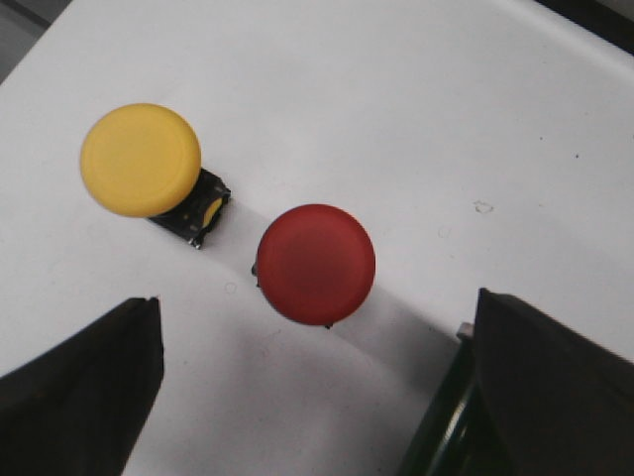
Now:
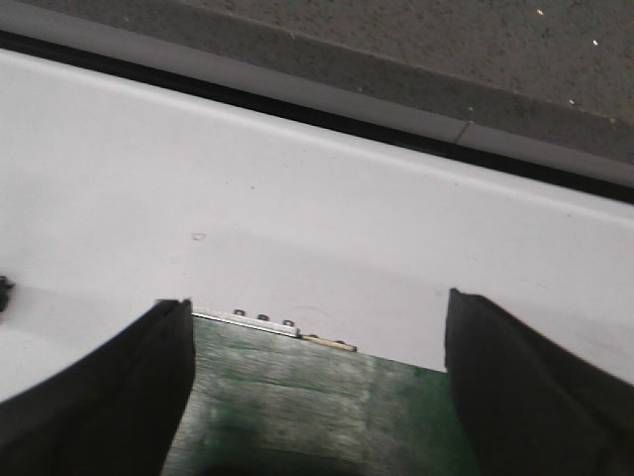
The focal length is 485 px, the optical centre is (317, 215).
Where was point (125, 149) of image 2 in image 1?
[409, 48]
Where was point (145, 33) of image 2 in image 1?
out of view
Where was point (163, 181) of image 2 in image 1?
[452, 112]
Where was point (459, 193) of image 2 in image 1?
out of view
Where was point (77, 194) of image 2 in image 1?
[335, 97]
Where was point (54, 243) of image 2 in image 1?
[295, 158]
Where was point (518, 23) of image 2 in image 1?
out of view
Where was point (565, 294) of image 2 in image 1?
out of view
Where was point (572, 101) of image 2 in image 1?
out of view
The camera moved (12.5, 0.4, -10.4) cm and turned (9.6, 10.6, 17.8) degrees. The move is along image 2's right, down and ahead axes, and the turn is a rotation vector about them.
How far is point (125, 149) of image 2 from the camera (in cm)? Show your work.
In image 1: (409, 48)
Lens distortion: small
Without the rotation = (409, 48) rotated by (-9.6, -10.6, -17.8) degrees = (277, 129)
Parallax in x = 277 - 125 = 152 px
Pixels from centre = 277 - 317 = -40 px
Depth = (focal length · move right - pixels from centre · move ahead) / parallax = (485 · 12.5 - (-40) · (-10.4)) / 152 = (6062.5 - 416) / 152 = 5646.5 / 152 = 37.1 cm
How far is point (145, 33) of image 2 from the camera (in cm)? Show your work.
In image 1: out of view, so can't triangulate
Depth ≈ 34.7 cm
